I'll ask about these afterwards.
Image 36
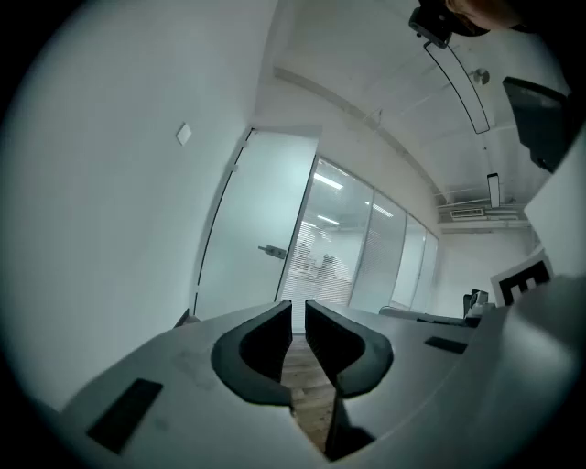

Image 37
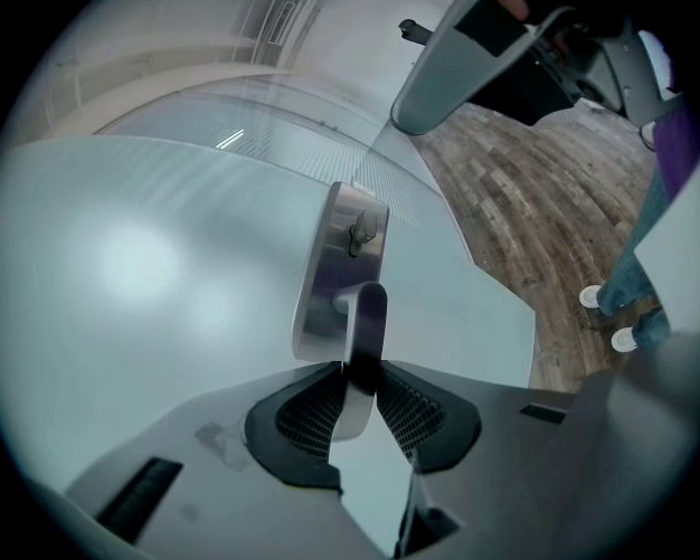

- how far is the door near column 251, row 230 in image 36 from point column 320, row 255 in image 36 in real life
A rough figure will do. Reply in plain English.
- Estimated: 0.9 m.
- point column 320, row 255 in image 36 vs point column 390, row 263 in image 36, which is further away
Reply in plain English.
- Looks like point column 390, row 263 in image 36.
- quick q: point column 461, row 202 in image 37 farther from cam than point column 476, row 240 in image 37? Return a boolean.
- True
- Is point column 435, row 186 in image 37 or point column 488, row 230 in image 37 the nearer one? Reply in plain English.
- That would be point column 488, row 230 in image 37.
